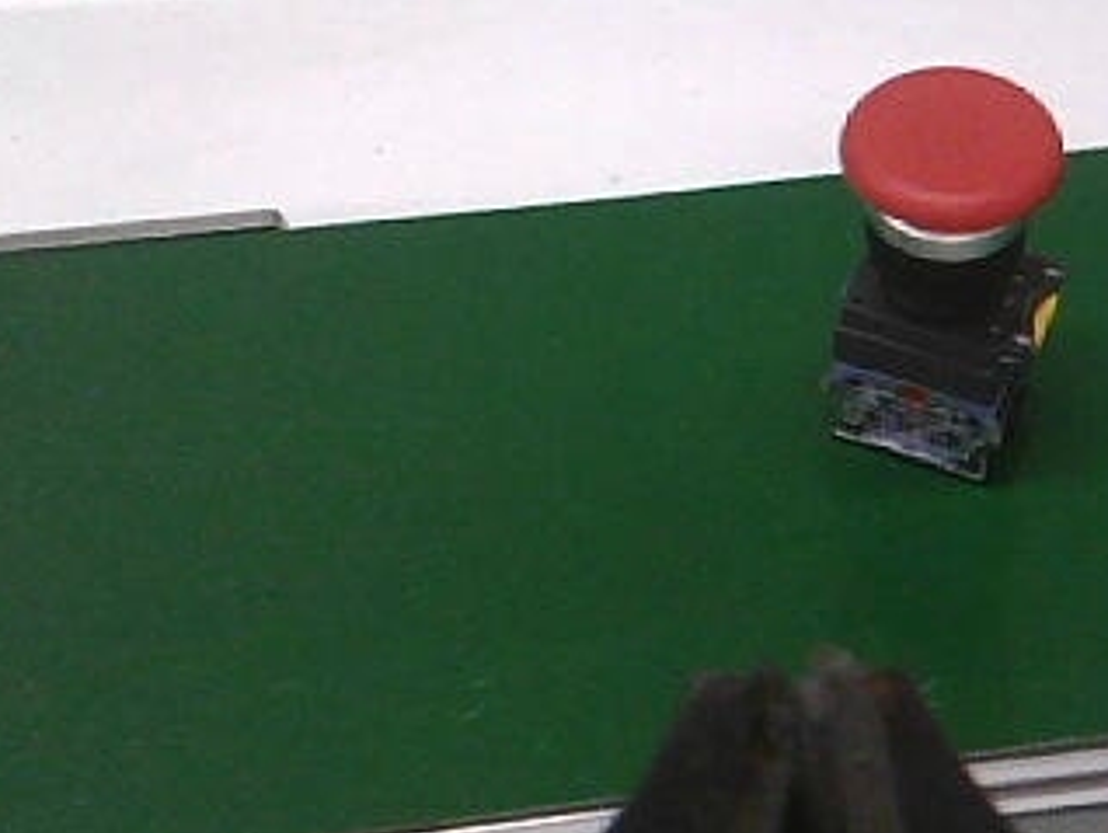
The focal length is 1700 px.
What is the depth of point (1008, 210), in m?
0.281
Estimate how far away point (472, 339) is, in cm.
36.0
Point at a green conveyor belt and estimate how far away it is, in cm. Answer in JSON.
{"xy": [339, 531], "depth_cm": 32.9}
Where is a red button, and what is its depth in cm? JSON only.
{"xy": [949, 148], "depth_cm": 28.5}
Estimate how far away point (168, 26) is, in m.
0.529
